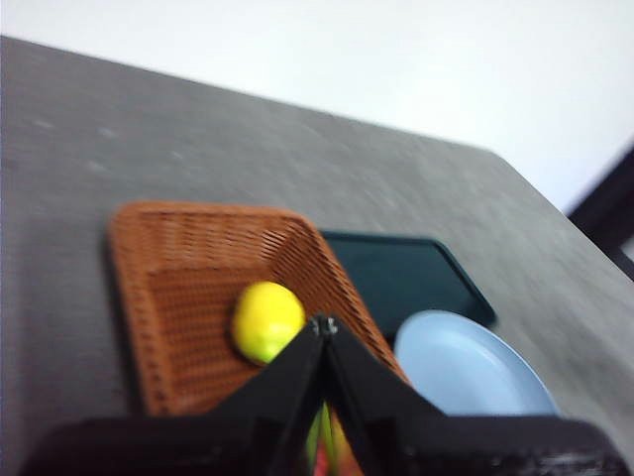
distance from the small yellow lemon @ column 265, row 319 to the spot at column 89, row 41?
About 53.0 centimetres.
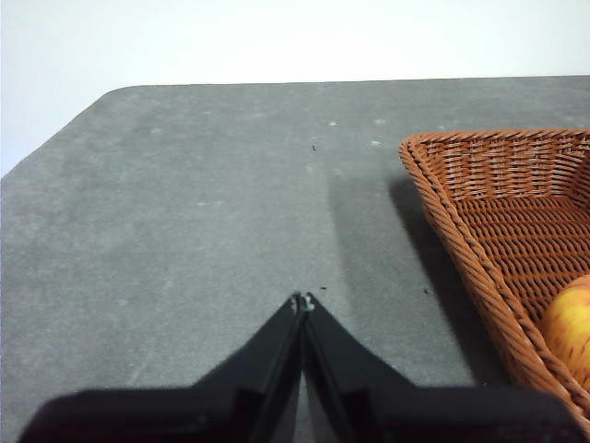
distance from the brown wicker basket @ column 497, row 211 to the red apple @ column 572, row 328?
About 16.9 centimetres.
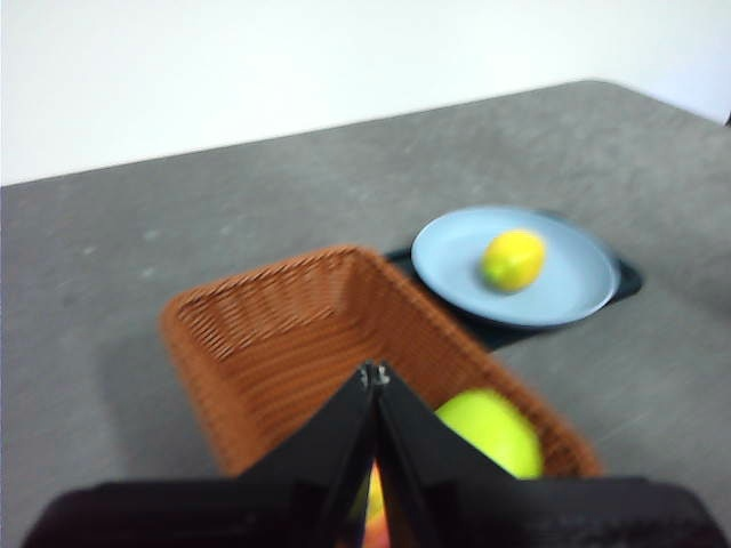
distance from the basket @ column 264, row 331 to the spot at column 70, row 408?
About 15.8 centimetres.
